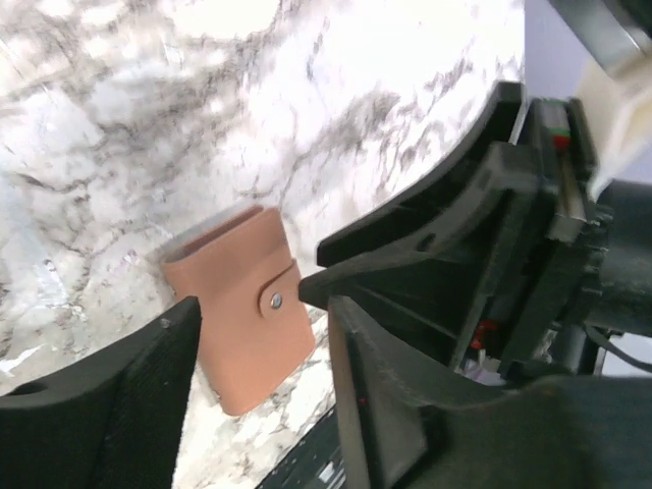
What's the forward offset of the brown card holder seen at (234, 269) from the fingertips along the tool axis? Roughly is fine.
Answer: 0.07 m
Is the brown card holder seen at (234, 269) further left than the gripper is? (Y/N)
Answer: Y
